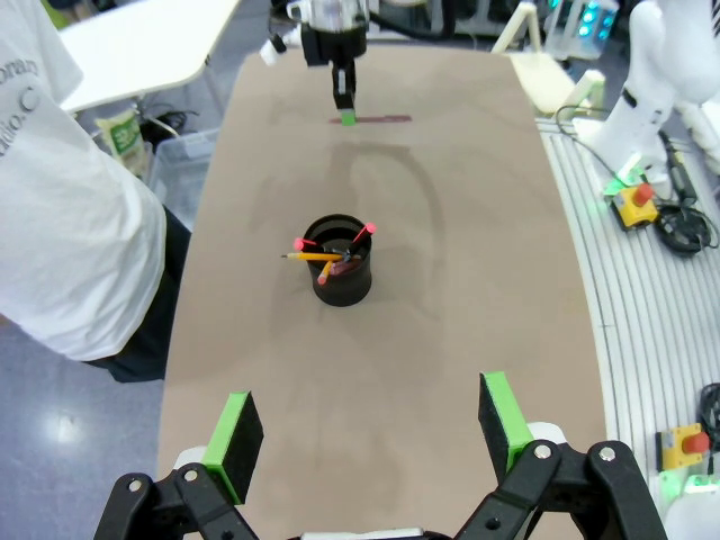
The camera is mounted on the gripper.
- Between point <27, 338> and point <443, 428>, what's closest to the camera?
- Point <443, 428>
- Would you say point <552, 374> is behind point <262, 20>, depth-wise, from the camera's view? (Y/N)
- N
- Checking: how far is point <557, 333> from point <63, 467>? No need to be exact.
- About 1841 mm
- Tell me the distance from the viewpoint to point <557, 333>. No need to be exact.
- About 527 mm
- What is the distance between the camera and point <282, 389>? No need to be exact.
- About 505 mm
